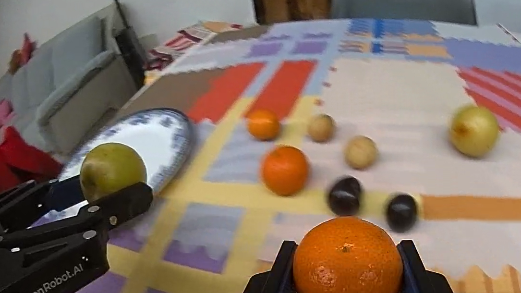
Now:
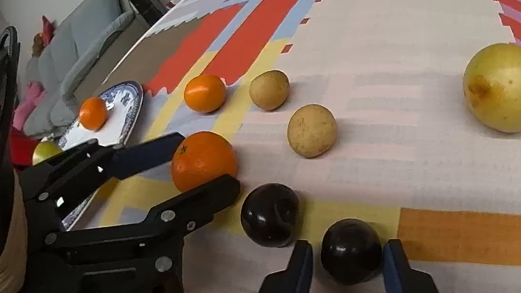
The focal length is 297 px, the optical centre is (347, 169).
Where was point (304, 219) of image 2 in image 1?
[363, 203]
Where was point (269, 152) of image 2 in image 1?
[329, 167]
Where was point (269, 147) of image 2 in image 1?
[327, 164]
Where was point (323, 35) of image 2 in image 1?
[345, 96]
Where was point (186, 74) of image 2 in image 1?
[228, 110]
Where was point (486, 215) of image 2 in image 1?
[470, 197]
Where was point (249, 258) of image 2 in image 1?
hidden
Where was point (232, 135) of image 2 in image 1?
hidden
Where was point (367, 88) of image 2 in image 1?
[386, 132]
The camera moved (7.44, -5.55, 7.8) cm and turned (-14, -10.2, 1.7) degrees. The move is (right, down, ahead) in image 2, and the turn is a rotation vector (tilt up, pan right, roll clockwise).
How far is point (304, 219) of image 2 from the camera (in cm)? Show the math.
Same point in image 1: (363, 203)
Lens distortion: small
With the camera's turn undone = (363, 203) rotated by (14, 10.2, -1.7) degrees = (417, 128)
Shift in x = 417 − 304 = 113 px
Pixels from centre = 417 − 347 = 70 px
Depth = (focal length × move right − pixels from centre × move ahead) ÷ shift = (297 × 7.44 − 70 × 7.8) ÷ 113 = (2209.68 − 546) ÷ 113 = 1663.68 ÷ 113 = 14.7 cm
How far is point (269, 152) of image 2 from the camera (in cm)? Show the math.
Same point in image 1: (329, 167)
Lens distortion: small
With the camera's turn undone = (329, 167) rotated by (14, 10.2, -1.7) degrees = (381, 92)
Shift in x = 381 − 269 = 112 px
Pixels from centre = 381 − 347 = 34 px
Depth = (focal length × move right − pixels from centre × move ahead) ÷ shift = (297 × 7.44 − 34 × 7.8) ÷ 112 = (2209.68 − 265.2) ÷ 112 = 1944.48 ÷ 112 = 17.4 cm
